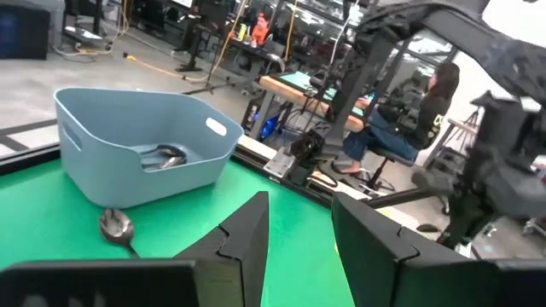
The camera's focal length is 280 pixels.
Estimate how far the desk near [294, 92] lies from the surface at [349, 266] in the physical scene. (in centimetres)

182.6

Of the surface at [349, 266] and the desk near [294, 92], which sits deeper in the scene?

desk near [294, 92]

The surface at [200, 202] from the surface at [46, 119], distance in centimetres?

202.7

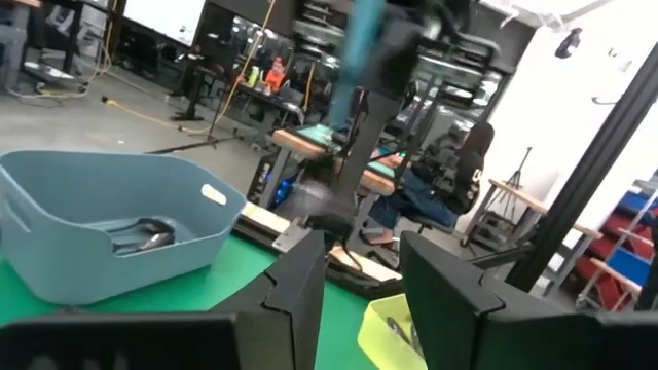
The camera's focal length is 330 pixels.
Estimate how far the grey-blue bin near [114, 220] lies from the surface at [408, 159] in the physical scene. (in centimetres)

200.6

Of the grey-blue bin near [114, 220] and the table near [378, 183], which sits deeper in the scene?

table

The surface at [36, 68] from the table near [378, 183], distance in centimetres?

351.1

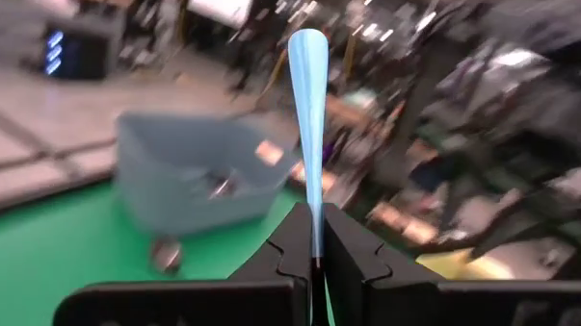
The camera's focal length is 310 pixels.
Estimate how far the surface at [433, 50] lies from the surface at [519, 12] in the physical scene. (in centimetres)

15.0

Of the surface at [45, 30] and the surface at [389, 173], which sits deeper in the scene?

surface at [45, 30]

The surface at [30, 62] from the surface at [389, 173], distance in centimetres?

329.0

